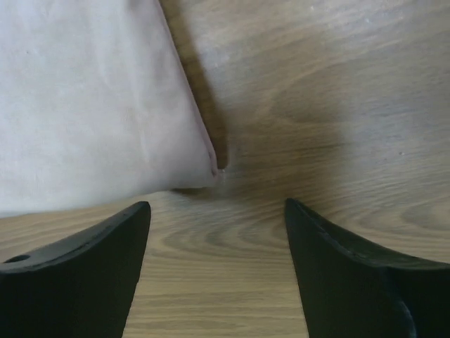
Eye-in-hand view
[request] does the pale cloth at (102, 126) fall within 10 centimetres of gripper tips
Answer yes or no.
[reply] yes
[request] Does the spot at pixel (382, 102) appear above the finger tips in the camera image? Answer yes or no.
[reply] yes
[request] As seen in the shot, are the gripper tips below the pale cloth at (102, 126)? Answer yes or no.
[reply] yes
